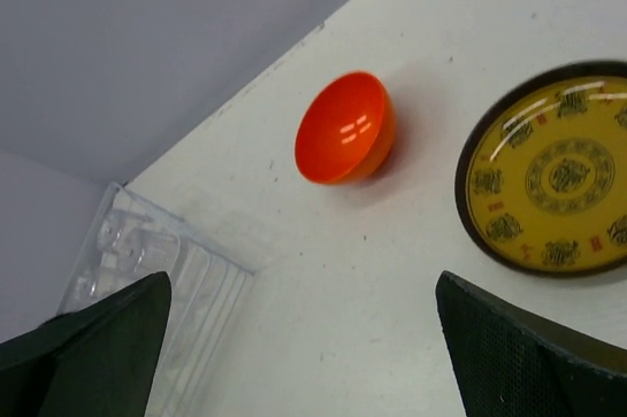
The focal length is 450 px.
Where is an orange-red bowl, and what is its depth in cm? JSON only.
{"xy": [345, 138], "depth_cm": 45.0}
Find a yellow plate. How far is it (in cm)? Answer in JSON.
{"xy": [560, 185], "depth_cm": 30.1}
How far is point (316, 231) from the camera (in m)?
0.476
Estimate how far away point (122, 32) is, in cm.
64.5
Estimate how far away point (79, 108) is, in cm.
79.8
